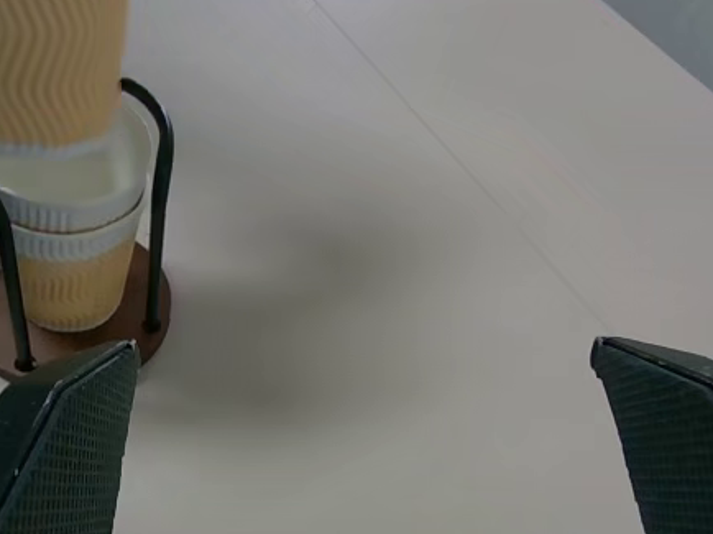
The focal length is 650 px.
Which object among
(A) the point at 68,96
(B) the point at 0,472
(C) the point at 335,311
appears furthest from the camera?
(C) the point at 335,311

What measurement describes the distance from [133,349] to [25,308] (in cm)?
22.4

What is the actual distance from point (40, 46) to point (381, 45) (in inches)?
17.55

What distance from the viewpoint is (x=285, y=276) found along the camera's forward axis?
0.39 meters

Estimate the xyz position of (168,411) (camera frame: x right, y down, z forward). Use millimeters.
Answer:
(-94, 72, 314)

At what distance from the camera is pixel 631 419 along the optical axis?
0.10 meters

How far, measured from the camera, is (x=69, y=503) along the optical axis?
7.0cm

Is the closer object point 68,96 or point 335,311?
point 68,96

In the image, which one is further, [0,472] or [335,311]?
[335,311]

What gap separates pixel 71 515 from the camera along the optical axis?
0.07 metres

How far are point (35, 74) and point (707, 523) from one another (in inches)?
7.95

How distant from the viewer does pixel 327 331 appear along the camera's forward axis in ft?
1.24

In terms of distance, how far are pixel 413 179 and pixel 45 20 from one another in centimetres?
33.6

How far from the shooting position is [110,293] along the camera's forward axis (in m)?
0.30

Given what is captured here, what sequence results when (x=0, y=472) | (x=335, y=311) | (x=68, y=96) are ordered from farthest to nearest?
(x=335, y=311)
(x=68, y=96)
(x=0, y=472)

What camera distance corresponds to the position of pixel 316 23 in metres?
0.58

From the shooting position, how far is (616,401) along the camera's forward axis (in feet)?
0.33

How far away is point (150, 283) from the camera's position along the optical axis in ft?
0.99

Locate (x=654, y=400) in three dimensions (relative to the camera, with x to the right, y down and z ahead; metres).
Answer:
(0.040, 0.018, 0.090)

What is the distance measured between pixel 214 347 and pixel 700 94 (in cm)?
67.2

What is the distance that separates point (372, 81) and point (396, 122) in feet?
0.17

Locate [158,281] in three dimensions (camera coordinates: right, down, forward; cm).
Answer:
(-9.4, 0.7, 30.1)
